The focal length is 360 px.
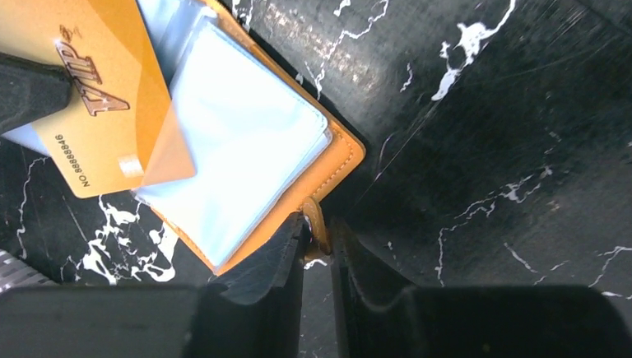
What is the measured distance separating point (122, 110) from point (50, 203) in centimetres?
11.9

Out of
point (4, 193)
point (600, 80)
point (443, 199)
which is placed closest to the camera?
point (600, 80)

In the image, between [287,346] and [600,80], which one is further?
[600,80]

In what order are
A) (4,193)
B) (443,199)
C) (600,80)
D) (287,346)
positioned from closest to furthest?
1. (287,346)
2. (600,80)
3. (443,199)
4. (4,193)

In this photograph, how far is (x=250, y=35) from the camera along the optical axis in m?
0.13

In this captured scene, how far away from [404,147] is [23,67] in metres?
0.14

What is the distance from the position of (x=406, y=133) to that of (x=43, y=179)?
210 millimetres

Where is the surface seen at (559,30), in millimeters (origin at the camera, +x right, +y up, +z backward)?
(71, 44, -102)

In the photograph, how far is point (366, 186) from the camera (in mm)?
141

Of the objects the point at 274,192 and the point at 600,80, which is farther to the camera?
the point at 274,192

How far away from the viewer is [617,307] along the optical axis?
12.5 cm

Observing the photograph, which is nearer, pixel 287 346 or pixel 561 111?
pixel 287 346

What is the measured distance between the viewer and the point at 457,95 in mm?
118

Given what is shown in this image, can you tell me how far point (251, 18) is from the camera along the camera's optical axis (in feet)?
0.43

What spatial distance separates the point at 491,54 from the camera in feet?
0.36

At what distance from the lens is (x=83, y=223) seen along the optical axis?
0.21 metres

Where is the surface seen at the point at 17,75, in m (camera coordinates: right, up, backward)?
(-0.102, 0.036, -0.122)

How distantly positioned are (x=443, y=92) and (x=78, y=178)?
15.1 centimetres

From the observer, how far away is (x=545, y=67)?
0.11 metres

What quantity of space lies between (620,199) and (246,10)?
0.14m

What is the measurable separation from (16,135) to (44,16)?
2.07 inches

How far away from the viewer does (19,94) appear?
125 millimetres

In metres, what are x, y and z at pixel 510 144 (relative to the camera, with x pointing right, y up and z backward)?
(0.065, 0.012, -0.117)
